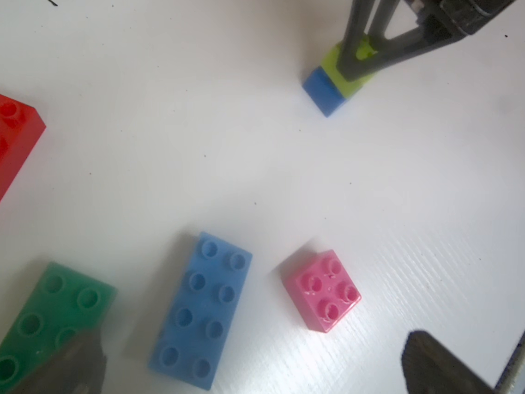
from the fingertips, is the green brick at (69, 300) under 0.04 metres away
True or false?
False
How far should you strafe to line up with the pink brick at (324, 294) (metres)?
Right 0.041 metres
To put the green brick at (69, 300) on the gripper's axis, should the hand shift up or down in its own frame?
Down
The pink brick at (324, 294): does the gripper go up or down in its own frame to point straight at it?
Down
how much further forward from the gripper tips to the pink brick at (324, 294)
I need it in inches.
2.6 inches
